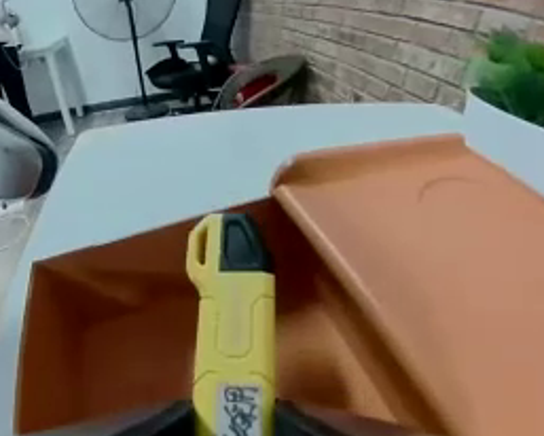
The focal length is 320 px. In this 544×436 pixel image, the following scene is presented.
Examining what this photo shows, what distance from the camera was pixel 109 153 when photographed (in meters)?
0.35

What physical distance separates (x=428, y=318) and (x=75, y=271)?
0.16 m

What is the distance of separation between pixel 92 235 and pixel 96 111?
9.577ft

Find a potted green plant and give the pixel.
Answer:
(540, 85)

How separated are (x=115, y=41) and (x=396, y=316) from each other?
3.00 metres

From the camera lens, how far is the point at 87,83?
2431 mm

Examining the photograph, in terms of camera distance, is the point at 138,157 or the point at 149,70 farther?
the point at 149,70

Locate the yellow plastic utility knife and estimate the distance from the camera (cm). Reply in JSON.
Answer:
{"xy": [236, 318], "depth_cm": 10.4}

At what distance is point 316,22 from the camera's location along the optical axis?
3.943ft

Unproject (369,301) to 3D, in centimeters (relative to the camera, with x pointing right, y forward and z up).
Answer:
(3.7, 11.6, -3.1)

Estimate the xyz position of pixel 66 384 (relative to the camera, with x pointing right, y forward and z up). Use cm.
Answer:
(-9.4, 11.8, -7.7)

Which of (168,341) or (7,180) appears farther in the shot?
(168,341)

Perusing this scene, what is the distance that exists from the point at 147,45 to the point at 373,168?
294.1cm

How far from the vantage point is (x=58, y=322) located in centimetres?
13.1

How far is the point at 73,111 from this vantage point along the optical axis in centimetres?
248.6

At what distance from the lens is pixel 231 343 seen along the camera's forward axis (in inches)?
4.02

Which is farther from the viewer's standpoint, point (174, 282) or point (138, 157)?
point (138, 157)

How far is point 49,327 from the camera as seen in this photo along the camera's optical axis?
121mm

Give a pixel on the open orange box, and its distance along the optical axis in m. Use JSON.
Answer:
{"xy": [60, 339], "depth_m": 0.127}

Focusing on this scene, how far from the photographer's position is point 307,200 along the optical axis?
0.16m
